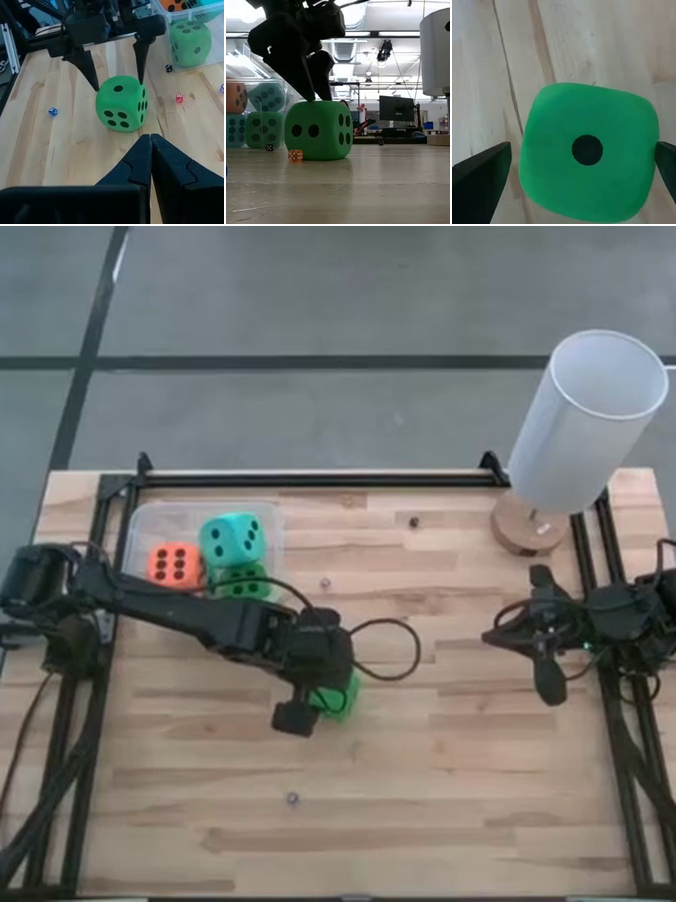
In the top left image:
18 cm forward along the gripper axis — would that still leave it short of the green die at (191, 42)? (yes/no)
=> yes
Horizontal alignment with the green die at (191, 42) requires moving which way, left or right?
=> right
